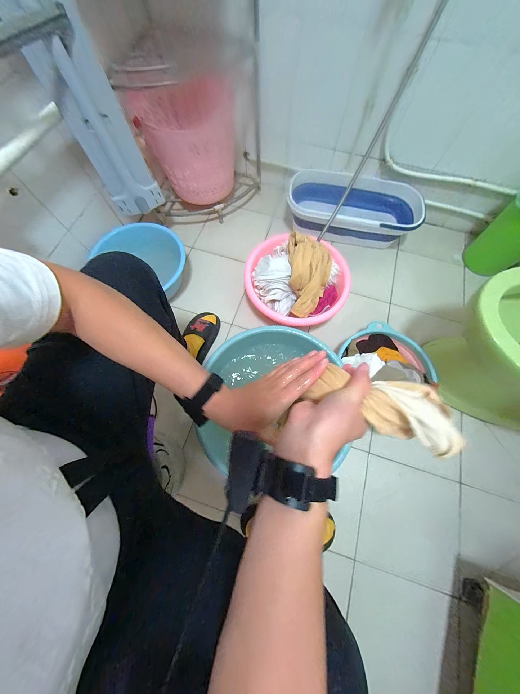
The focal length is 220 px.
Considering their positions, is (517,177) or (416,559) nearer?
(416,559)

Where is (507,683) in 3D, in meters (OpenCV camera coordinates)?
(0.644, 0.875, 0.573)

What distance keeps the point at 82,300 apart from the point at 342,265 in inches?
30.91

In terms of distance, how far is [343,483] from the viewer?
28.12 inches

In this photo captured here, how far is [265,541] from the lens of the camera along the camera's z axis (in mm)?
197

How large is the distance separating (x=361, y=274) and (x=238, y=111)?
0.88 meters

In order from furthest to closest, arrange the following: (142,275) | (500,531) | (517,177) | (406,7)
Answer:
1. (517,177)
2. (500,531)
3. (406,7)
4. (142,275)

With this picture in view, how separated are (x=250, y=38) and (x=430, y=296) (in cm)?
115.9

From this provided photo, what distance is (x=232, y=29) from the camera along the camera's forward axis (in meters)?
0.67

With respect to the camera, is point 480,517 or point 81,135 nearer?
point 81,135

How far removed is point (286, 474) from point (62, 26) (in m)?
0.99

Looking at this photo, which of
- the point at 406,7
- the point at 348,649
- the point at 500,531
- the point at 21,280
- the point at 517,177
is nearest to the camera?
the point at 21,280

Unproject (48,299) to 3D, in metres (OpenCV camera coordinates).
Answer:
(-0.214, -0.047, 0.222)

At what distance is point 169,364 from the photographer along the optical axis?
286 mm

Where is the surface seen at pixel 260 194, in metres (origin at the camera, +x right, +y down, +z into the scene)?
(0.001, -0.730, 1.054)

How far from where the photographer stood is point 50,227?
73.0cm

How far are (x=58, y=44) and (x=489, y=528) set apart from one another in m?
1.81

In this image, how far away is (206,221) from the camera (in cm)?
104.0

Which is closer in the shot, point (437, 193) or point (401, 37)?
point (401, 37)

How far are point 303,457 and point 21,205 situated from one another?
1004 millimetres

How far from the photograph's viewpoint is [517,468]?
740 millimetres

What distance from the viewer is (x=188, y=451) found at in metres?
0.73

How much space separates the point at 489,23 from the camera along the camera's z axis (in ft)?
1.88
